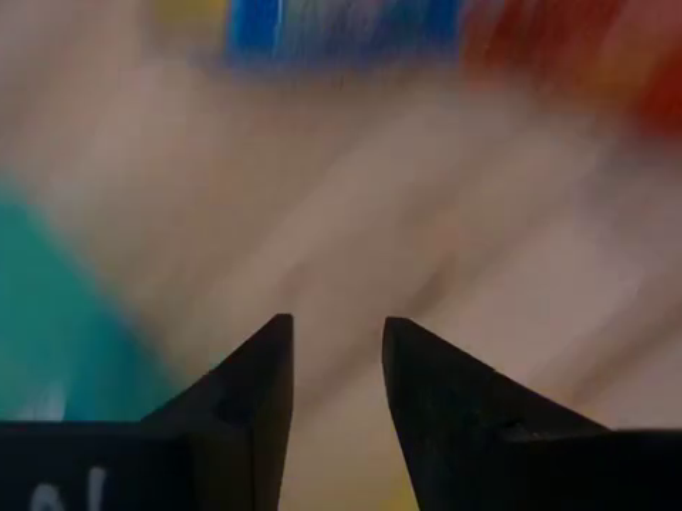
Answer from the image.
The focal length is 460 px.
**Question:** How far into the scene is the spot at pixel x=496, y=85, counting from the camera?
(A) 29 centimetres (B) 18 centimetres
**Answer:** B

**Question:** How far into the scene is the spot at pixel x=58, y=251, counting from the camera?
(A) 10 centimetres (B) 5 centimetres (C) 20 centimetres (D) 3 centimetres
**Answer:** C

**Question:** How far into the scene is the spot at pixel x=395, y=209, counting from the camera?
(A) 18 centimetres (B) 34 centimetres
**Answer:** A

**Question:** How far into the scene is the spot at pixel x=570, y=392, counting from the camera?
(A) 71 centimetres (B) 19 centimetres (C) 36 centimetres
**Answer:** B

**Question:** How far into the scene is the spot at pixel x=364, y=386, counting from the camera?
(A) 19 centimetres (B) 31 centimetres
**Answer:** A

